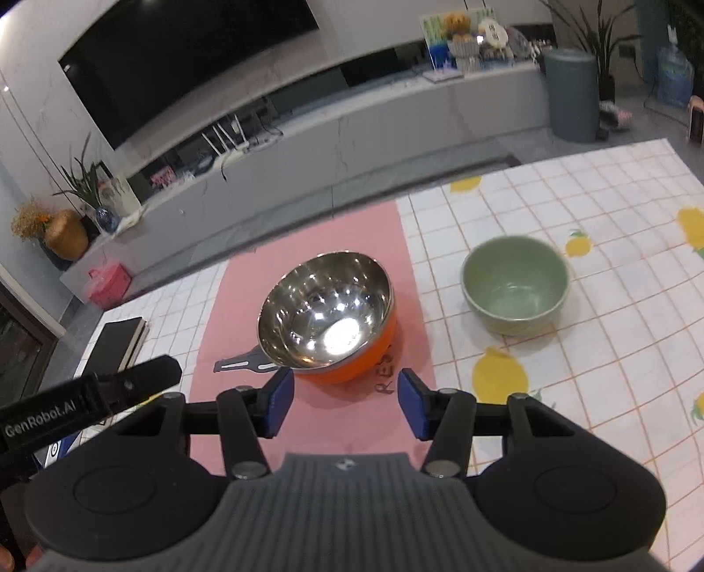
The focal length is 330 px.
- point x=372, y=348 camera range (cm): 25
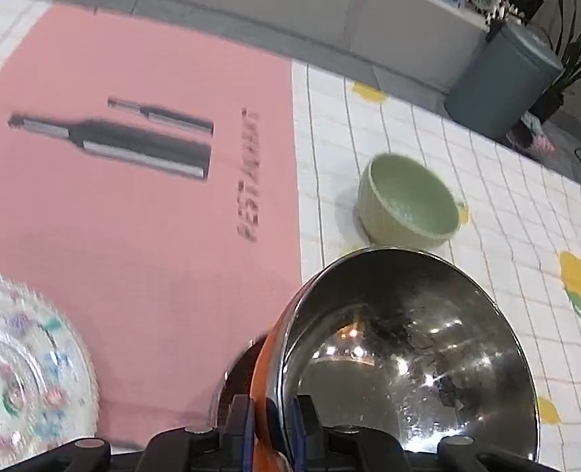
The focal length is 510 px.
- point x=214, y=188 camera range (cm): 39
